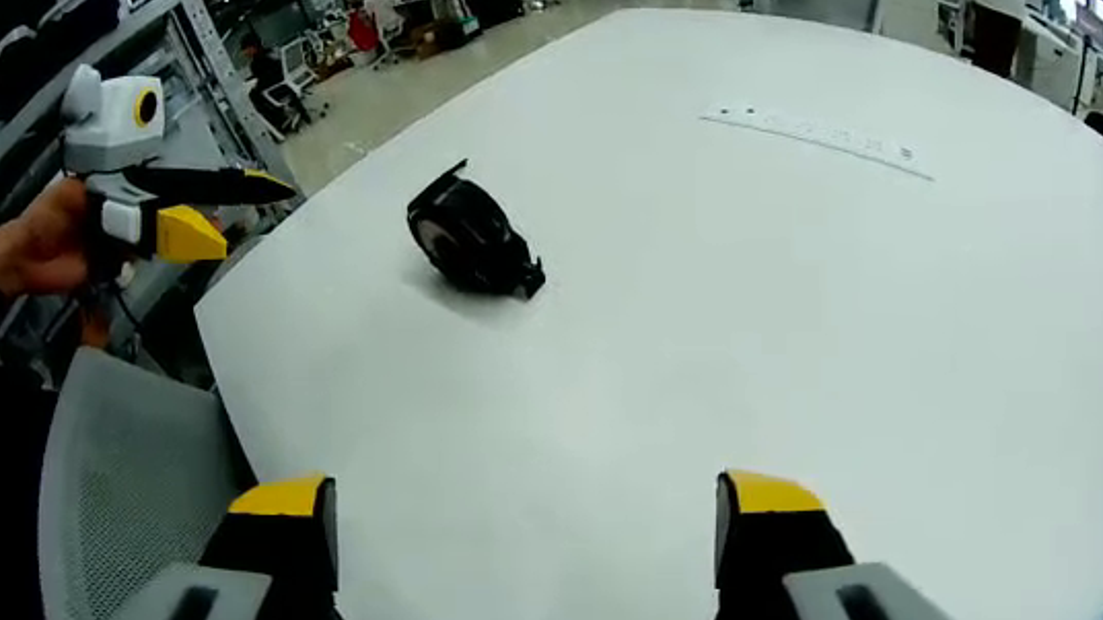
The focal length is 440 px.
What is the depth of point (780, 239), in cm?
30.9
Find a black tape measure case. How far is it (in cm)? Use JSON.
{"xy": [466, 233], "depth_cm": 31.7}
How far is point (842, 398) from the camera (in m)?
0.21
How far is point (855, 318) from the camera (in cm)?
24.0
